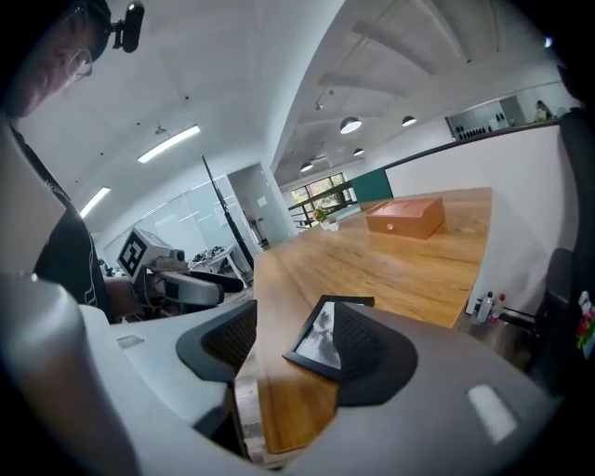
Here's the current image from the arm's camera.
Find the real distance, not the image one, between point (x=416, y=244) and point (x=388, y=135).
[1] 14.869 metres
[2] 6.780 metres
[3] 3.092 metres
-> 2
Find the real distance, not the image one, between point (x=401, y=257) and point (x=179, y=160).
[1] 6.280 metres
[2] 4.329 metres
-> 2
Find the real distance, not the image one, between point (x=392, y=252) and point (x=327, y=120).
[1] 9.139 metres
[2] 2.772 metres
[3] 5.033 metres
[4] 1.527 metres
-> 3
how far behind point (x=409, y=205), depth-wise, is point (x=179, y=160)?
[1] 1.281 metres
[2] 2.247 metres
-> 2
